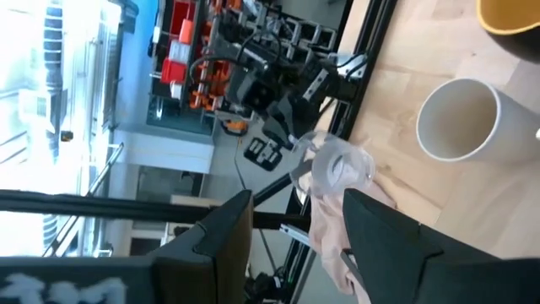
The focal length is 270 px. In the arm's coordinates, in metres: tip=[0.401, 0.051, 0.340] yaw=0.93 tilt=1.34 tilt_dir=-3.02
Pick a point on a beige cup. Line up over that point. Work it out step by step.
Beige cup: pixel (460, 119)
Where the gripper would land: right of the image
Gap right in the image: about -0.075 m
Gap up in the image: about 0.129 m
Image right, in the arm's axes = (cos(yaw), sin(yaw)) = (cos(0.93), sin(0.93)) = (0.598, 0.802)
Image up, in the arm's axes = (-sin(yaw), cos(yaw)) = (-0.802, 0.598)
Move = gap right * image right + gap up * image up = -0.075 * (0.598, 0.802) + 0.129 * (-0.802, 0.598) = (-0.148, 0.017) m
New position = tip + move = (0.401, 0.051) + (-0.148, 0.017) = (0.253, 0.068) m
Length of the move = sqrt((-0.148)^2 + 0.017^2) = 0.149 m
Lined up before the move (within 0.02 m)? 0.149 >= 0.02, so no
